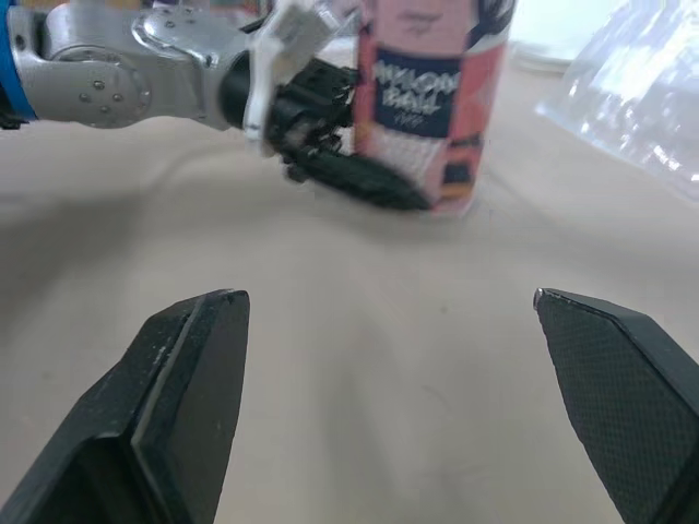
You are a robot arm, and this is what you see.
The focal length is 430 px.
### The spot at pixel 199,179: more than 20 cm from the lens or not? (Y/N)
Y

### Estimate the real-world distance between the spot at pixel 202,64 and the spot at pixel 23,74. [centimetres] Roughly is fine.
~9 cm

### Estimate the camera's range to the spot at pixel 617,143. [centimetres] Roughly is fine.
~37 cm

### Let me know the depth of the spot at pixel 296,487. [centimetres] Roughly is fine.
~13 cm

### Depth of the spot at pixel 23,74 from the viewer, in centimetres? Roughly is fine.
~22 cm

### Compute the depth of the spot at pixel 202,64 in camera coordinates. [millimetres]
~244 mm

